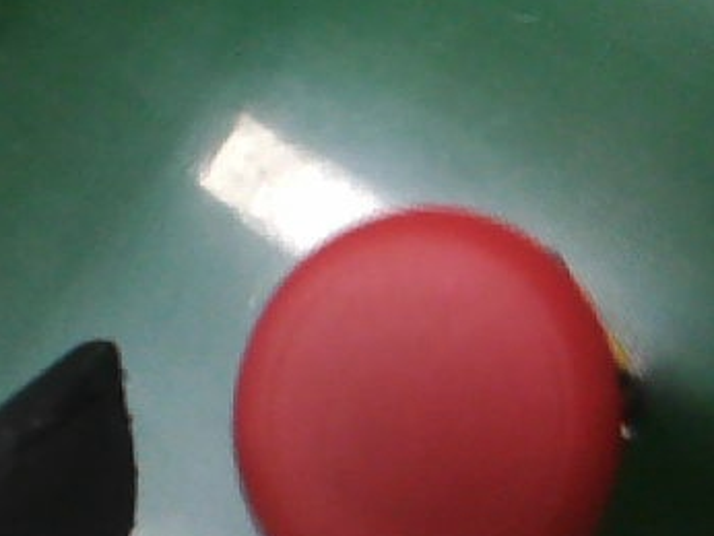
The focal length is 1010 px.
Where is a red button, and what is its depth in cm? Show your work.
Location: (428, 403)
Opposite edges: (252, 511), (605, 335)
Span in pixels = √((605 − 252)² + (511 − 335)²) = 394 px
True span ≈ 3.9 cm
Depth = focal length × true span ÷ span in pixels = 1010 × 3.9 ÷ 394 = 10.0 cm
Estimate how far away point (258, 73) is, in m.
0.189
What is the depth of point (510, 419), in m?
0.097
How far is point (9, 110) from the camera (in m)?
0.194
